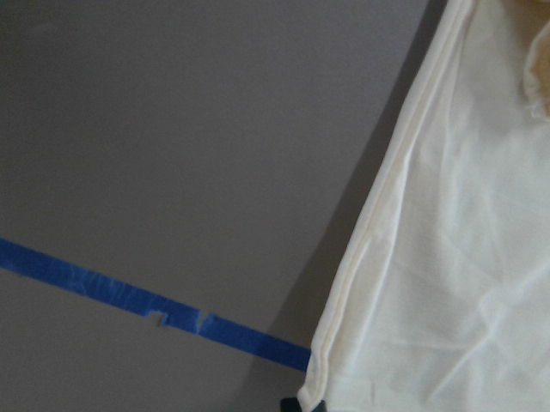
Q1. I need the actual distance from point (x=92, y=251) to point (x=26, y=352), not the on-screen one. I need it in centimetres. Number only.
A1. 4.4

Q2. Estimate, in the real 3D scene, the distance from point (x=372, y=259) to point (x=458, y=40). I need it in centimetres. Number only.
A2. 9.6

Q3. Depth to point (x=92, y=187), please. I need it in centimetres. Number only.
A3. 14.2

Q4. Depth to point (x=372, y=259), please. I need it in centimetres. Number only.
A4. 16.6

